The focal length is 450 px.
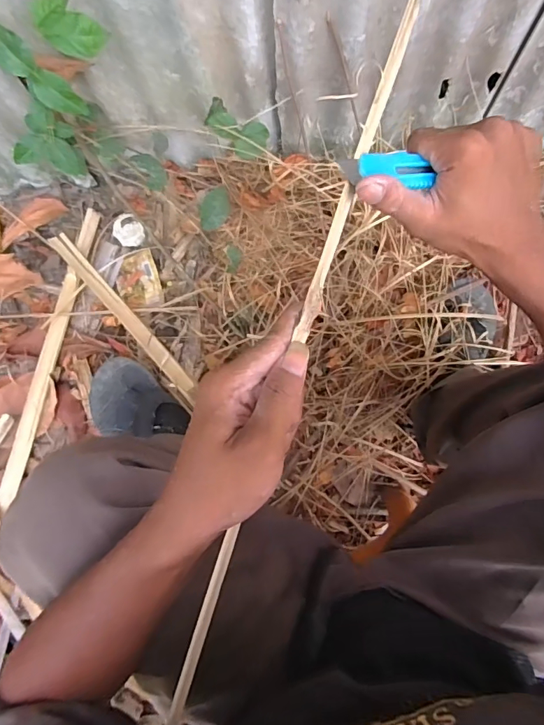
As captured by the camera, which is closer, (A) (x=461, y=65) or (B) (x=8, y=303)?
(A) (x=461, y=65)

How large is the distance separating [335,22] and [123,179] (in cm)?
45.0

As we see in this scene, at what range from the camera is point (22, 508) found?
371 millimetres

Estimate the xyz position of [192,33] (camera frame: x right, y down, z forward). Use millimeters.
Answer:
(-104, -443, 604)

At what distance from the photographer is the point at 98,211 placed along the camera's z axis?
0.859 meters

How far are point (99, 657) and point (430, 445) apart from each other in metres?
0.496

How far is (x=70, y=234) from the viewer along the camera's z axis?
33.29 inches

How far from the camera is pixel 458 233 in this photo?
28.3 cm

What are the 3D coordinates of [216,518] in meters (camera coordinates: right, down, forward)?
(-0.028, 0.081, 0.244)

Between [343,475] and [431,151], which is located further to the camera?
[343,475]

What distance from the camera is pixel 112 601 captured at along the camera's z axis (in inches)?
11.36

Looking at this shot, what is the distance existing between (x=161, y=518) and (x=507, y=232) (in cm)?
27.4

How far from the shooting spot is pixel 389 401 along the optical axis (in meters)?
0.772

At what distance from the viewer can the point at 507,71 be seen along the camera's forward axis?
2.121ft

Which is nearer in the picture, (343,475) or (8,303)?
(343,475)

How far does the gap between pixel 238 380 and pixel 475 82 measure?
2.296ft

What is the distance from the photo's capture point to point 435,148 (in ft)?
0.877

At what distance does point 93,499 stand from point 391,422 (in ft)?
1.834

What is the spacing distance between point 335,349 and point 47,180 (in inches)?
23.64

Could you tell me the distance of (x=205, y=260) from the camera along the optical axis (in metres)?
0.849

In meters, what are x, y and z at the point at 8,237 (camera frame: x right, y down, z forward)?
(-0.464, -0.224, 0.841)

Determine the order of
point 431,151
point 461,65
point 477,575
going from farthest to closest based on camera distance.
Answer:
point 461,65, point 477,575, point 431,151

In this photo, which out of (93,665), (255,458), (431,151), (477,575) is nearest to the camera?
(255,458)
